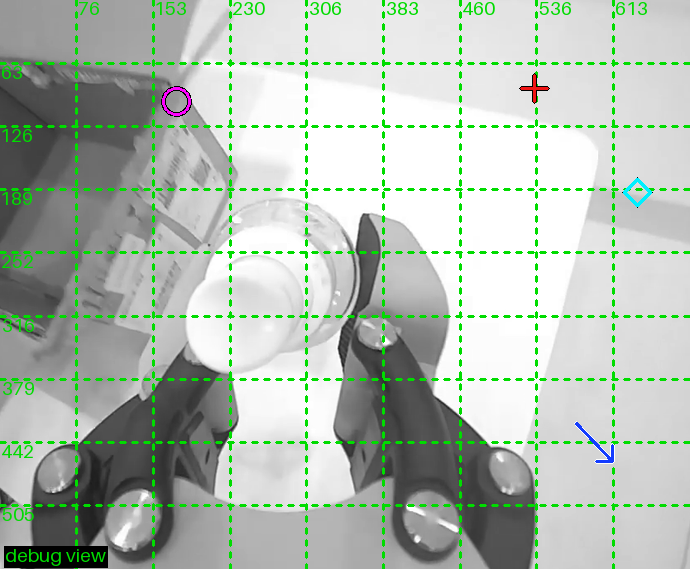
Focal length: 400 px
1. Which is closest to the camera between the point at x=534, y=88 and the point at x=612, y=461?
The point at x=612, y=461
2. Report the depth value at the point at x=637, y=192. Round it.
1.04 m
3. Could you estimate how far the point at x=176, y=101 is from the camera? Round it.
0.31 m
